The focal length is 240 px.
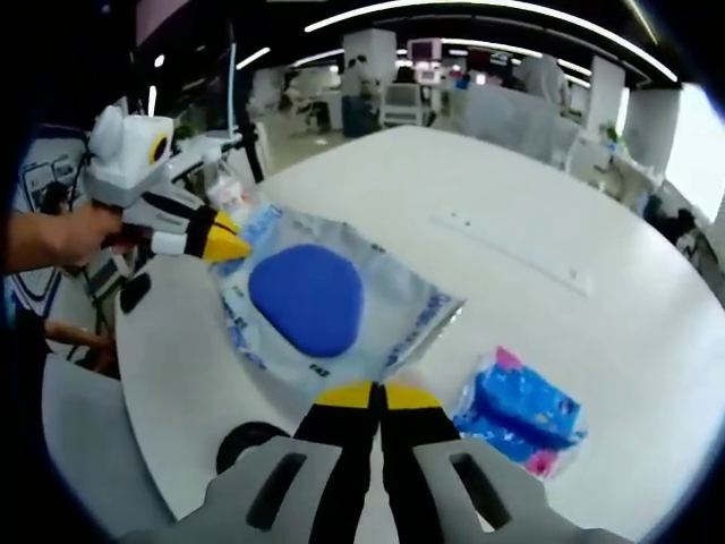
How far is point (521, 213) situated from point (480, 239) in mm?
147

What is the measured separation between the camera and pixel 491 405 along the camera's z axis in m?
0.162

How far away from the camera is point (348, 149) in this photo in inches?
26.26

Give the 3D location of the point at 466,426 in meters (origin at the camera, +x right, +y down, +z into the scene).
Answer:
(0.080, 0.131, 0.166)

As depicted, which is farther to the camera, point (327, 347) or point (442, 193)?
point (442, 193)

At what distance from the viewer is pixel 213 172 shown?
0.277 meters

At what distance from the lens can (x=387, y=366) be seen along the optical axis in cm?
13.1

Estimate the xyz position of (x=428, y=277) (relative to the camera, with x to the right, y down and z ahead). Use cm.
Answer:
(7.0, 0.2, 29.8)

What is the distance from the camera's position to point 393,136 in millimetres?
745

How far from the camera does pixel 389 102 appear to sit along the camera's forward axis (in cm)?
225.6

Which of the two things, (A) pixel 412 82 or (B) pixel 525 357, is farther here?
(A) pixel 412 82

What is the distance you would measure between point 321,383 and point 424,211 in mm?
341

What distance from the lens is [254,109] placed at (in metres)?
3.744

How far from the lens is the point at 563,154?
115.1cm

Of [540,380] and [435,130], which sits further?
[435,130]

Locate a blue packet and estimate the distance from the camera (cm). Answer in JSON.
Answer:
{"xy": [519, 408], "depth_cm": 15.3}

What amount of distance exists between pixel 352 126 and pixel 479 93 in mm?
2821

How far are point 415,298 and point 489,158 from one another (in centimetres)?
65.4
